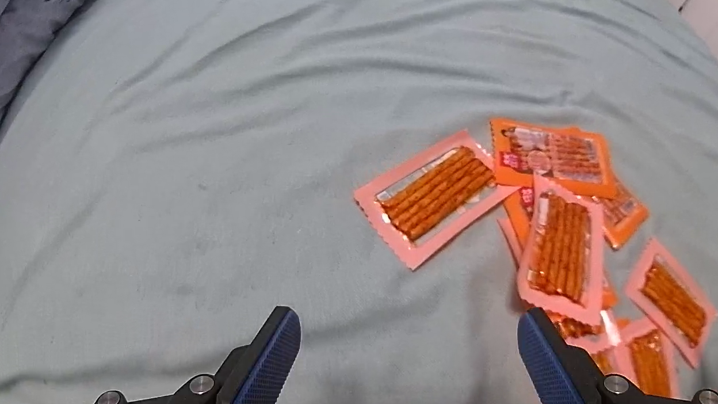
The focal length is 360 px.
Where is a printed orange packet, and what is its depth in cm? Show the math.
Position in the image: (431, 196)
Edges: (407, 160), (461, 231)
Size in pixels = √((461 - 407)² + (231 - 160)²) = 89 px
Physical size ≈ 6.4 cm
Distance from the camera = focal length × physical size / size in pixels = 360 × 6.4 / 89 = 25.9 cm
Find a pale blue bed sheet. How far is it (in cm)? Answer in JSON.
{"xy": [188, 144], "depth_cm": 23.8}
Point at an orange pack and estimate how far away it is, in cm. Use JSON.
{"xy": [572, 157], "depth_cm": 27.1}
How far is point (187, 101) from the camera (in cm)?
25.7
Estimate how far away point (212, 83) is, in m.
0.269
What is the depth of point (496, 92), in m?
0.301
